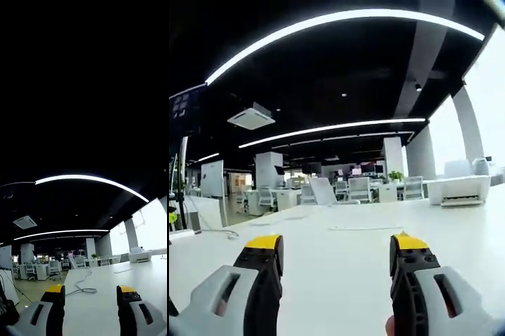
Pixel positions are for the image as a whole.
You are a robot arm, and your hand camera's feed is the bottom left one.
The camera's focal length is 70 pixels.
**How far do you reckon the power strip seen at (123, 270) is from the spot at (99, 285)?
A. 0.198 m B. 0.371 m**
B. 0.371 m

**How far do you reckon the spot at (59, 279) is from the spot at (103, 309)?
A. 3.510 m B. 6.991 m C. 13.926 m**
A. 3.510 m

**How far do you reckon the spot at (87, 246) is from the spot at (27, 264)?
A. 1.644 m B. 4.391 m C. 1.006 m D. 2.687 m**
B. 4.391 m

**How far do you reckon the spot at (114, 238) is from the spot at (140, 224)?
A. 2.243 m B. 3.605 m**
A. 2.243 m

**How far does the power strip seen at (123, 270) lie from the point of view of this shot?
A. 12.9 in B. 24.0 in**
B. 24.0 in

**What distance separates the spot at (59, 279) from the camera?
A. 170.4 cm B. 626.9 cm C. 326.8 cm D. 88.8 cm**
C. 326.8 cm

